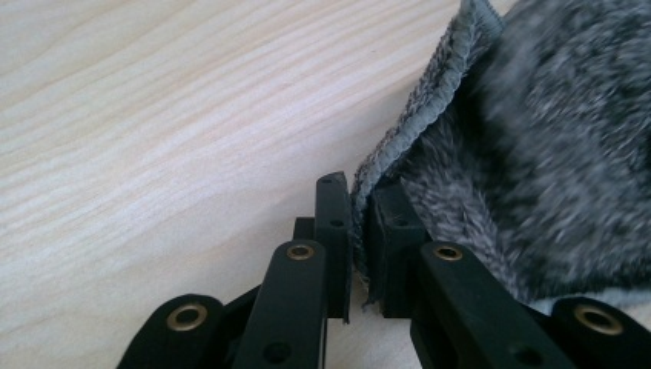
Input: Compute the norm of the vector from the cloth near (x=538, y=139) to the point at (x=54, y=271). In cm, please.
Output: 17.2 centimeters
Input: Compute the norm of the vector from the point at (x=444, y=259) to the point at (x=281, y=229). In cm, please.
Output: 6.7 centimeters
Input: Compute the norm of the vector from the point at (x=231, y=219) to the point at (x=16, y=257). In cm, please.
Output: 6.9 centimeters
Input: Compute the norm of the vector from the point at (x=360, y=117) to the point at (x=89, y=129). In cm, please.
Output: 10.8 centimeters
Input: What depth does the camera see the cloth near (x=538, y=139) at? In cm, please.
Output: 12.0 centimeters
Input: What's the z-distance of the point at (x=89, y=129) from the camera? In cm, please.
Output: 12.9 centimeters
Input: Find the depth of the point at (x=360, y=117). In cm, please.
Output: 14.5 centimeters
Input: Which is farther out, the point at (x=231, y=219) or the point at (x=444, y=259)?
Output: the point at (x=231, y=219)
